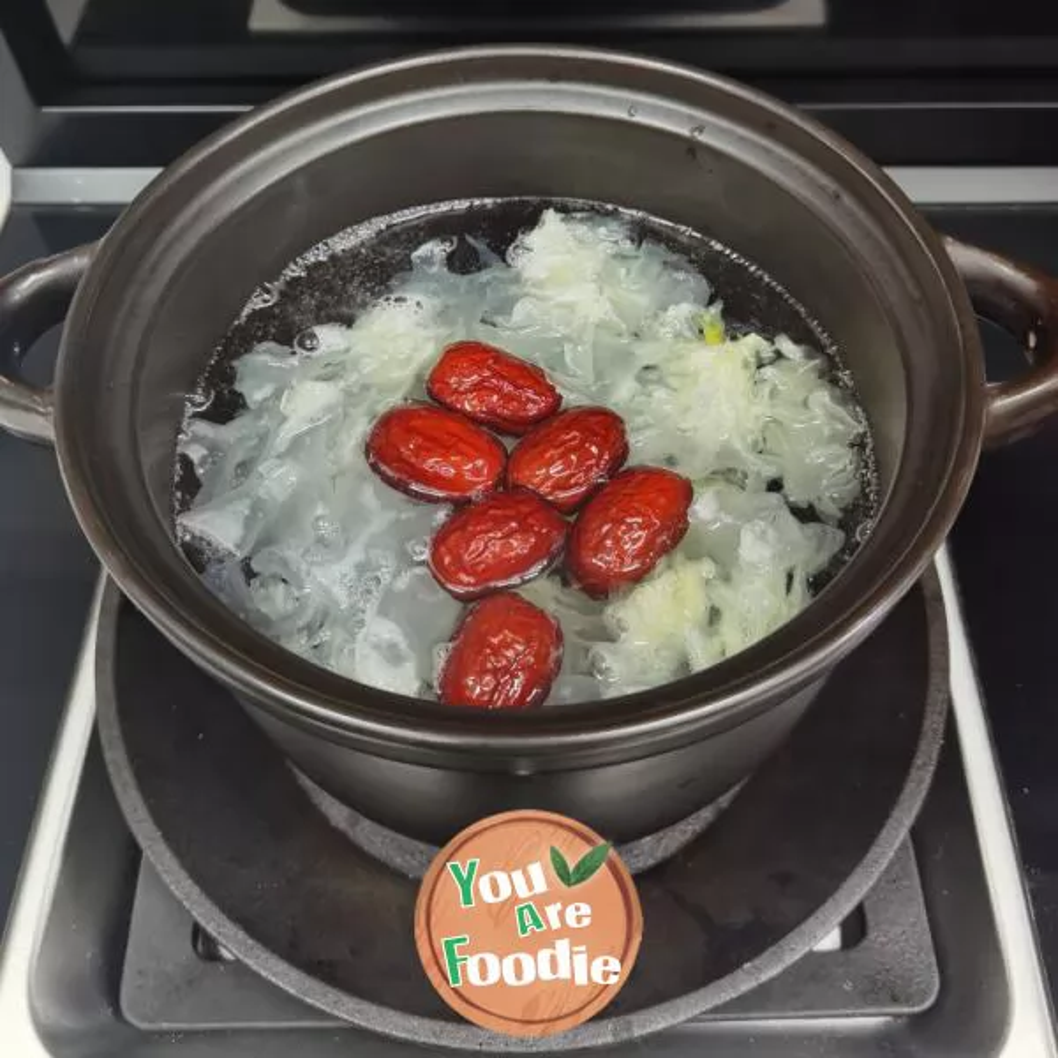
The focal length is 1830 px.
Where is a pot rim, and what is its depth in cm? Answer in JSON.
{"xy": [558, 723], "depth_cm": 42.5}
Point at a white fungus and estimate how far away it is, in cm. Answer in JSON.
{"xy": [591, 358], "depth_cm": 56.6}
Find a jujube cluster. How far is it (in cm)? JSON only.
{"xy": [521, 512], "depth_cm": 51.3}
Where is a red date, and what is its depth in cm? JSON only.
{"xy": [434, 454], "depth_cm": 52.5}
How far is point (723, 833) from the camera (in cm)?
54.1
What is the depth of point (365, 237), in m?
0.581
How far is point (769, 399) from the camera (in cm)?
55.1
